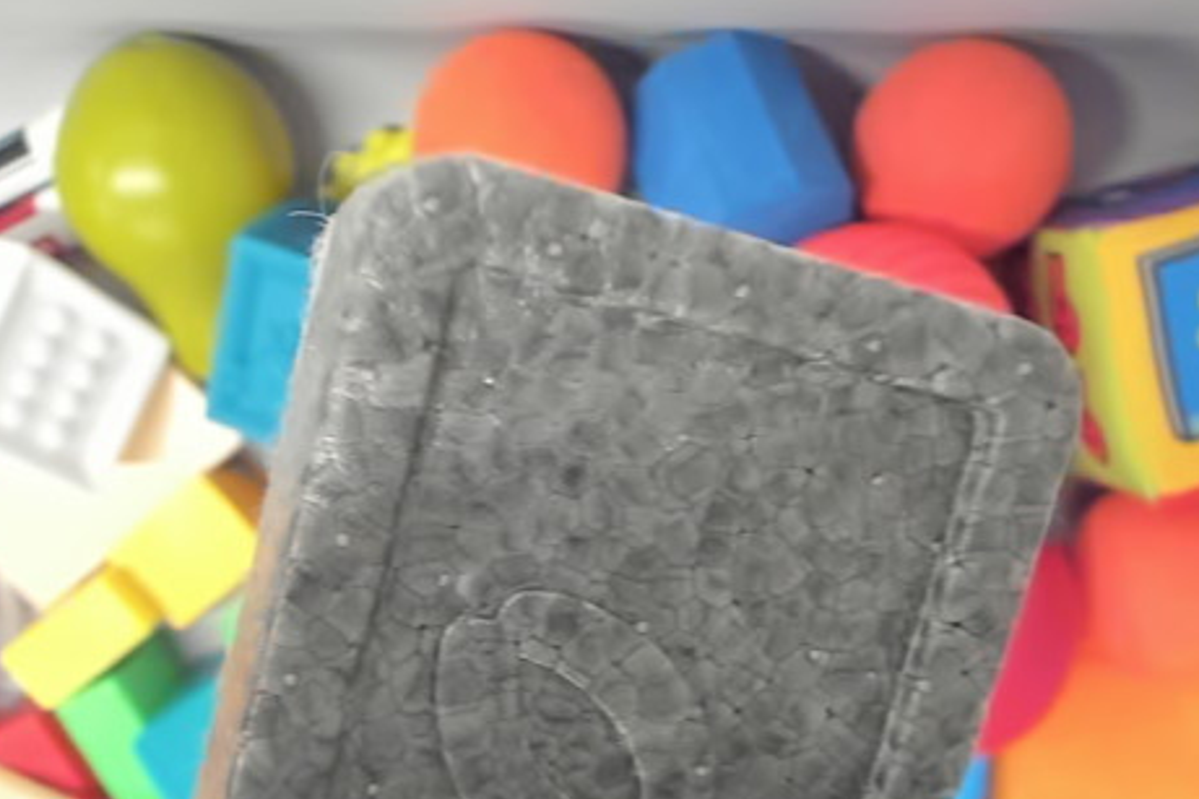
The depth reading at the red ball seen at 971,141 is 36 cm.
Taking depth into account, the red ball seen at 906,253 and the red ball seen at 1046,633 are 12 cm apart.
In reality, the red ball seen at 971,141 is 6 cm wide.
